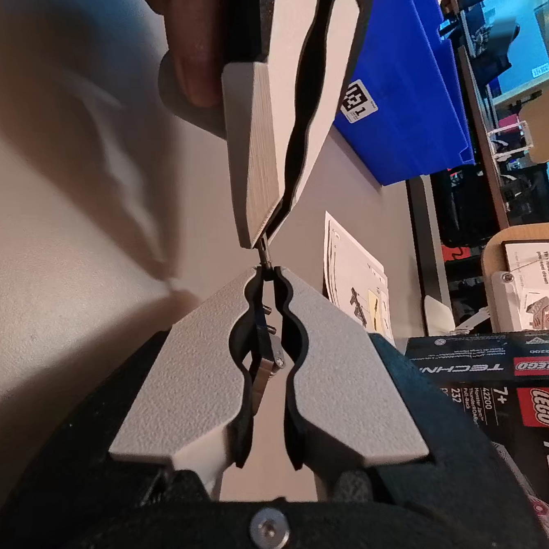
Given pixel (267, 498) and pixel (531, 368), the farther one from the lens is pixel (531, 368).
Given pixel (535, 124) and pixel (402, 374), the farther one from the lens is pixel (535, 124).
Given pixel (88, 222) and pixel (196, 30), the farther one from the lens is pixel (88, 222).
The vector from pixel (267, 498) to pixel (531, 368) has a length of 25 cm.
The camera's distance to pixel (318, 139) comes out to 14 cm.
